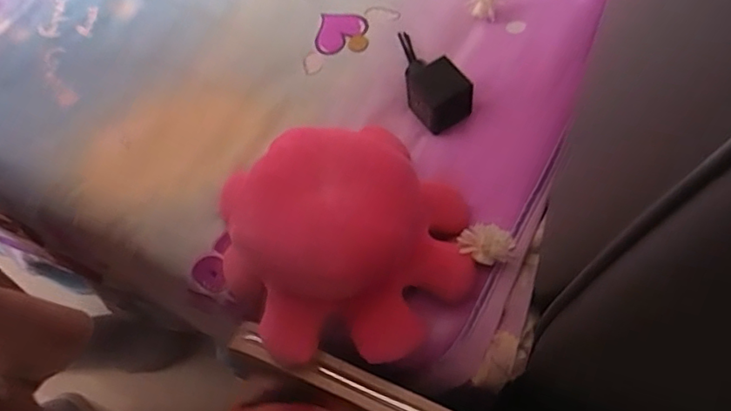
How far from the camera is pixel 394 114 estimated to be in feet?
1.756

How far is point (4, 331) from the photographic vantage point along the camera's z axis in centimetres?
40.3

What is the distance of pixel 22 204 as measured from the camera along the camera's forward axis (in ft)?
1.732

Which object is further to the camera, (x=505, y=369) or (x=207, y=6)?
(x=207, y=6)

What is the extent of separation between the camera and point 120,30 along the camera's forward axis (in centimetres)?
58.4

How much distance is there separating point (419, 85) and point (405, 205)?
170mm

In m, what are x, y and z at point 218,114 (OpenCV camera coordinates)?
(-0.136, -0.084, 0.522)

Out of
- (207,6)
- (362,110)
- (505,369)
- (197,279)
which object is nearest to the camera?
(505,369)

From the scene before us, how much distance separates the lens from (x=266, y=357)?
17.17 inches

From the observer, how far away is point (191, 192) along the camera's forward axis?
497 mm

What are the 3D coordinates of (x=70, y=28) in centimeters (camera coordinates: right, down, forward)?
(-30.8, -18.5, 58.9)

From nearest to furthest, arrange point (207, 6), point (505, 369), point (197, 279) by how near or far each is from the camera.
point (505, 369) < point (197, 279) < point (207, 6)

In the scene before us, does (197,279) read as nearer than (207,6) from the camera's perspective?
Yes

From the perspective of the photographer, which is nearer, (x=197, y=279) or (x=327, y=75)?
(x=197, y=279)

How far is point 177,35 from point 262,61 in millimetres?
95

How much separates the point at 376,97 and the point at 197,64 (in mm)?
180

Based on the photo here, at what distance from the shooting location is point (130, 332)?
0.868 meters

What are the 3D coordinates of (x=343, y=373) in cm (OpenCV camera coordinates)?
(-1.7, 12.7, 42.6)

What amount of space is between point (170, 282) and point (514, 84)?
0.375 m

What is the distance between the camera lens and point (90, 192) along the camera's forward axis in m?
0.501

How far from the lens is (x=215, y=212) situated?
0.489 metres

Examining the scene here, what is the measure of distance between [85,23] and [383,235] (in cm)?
42.8
